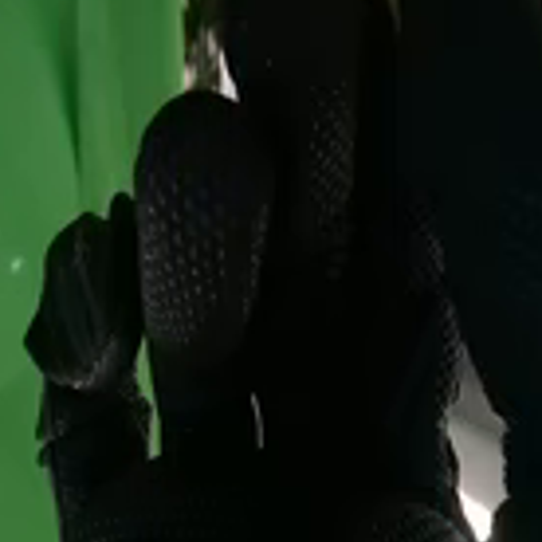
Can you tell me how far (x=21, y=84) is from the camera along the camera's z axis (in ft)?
3.616

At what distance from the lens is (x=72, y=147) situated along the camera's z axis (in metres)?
1.225

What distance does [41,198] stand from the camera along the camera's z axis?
3.878ft

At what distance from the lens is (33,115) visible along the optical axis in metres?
1.136

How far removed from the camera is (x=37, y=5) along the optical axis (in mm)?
1098

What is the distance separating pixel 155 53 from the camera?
1.289m
